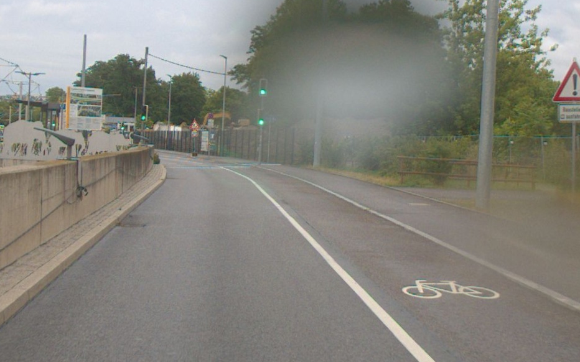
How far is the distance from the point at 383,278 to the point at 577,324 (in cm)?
321

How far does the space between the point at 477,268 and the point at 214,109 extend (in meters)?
61.6

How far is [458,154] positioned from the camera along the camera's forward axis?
3521 centimetres

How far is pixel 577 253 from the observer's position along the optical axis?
13.9 metres

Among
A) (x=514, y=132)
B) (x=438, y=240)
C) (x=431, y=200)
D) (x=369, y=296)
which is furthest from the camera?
(x=514, y=132)

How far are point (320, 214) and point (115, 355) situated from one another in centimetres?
1343

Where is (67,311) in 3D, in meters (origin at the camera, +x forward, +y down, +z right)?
(8.70, 1.08, -1.93)

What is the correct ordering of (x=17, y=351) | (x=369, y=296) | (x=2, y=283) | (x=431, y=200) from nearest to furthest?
(x=17, y=351), (x=2, y=283), (x=369, y=296), (x=431, y=200)

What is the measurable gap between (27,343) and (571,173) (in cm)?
1877

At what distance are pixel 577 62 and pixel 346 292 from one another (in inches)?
402

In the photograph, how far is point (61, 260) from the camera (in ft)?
37.3

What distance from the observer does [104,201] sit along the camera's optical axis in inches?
774

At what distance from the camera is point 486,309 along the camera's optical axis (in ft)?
30.7

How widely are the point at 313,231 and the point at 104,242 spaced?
3946mm

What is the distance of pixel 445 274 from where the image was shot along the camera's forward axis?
11.8 m

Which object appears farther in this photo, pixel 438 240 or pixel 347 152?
pixel 347 152

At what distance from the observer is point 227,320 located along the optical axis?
27.9 ft

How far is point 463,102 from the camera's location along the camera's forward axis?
57548 millimetres

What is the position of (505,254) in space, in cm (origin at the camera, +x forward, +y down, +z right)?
(1354, 93, 286)

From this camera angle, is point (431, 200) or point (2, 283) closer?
point (2, 283)

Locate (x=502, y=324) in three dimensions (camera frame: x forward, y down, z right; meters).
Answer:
(8.61, 1.15, 1.79)

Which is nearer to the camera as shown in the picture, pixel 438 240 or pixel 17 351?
pixel 17 351

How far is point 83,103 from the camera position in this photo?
242 feet
